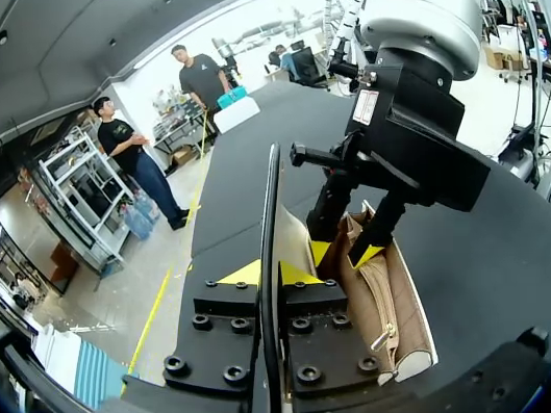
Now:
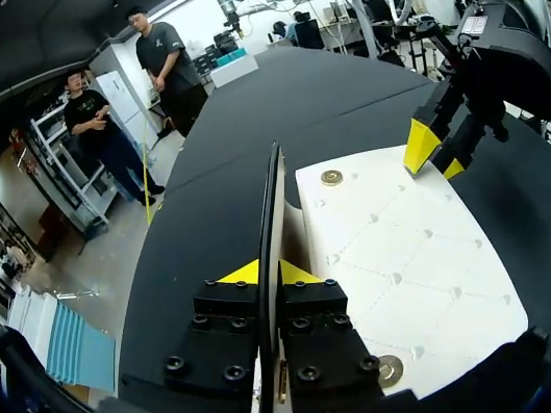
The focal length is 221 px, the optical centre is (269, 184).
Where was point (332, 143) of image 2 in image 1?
hidden
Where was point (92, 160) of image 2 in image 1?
[102, 200]
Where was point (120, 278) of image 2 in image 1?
[138, 315]
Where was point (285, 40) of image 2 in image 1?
[282, 70]
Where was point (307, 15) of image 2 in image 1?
[302, 42]
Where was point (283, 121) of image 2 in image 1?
[290, 184]
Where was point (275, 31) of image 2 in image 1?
[271, 62]
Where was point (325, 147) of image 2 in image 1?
hidden
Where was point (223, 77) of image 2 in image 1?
[226, 121]
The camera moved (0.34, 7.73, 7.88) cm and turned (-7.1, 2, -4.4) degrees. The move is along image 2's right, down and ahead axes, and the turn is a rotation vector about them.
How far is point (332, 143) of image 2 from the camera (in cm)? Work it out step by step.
Match in image 1: hidden, so can't triangulate
Estimated depth ≈ 35.2 cm
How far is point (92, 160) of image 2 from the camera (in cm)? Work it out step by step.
Match in image 1: (102, 200)
Lens distortion: too large to triangulate
Estimated depth ≈ 270.7 cm
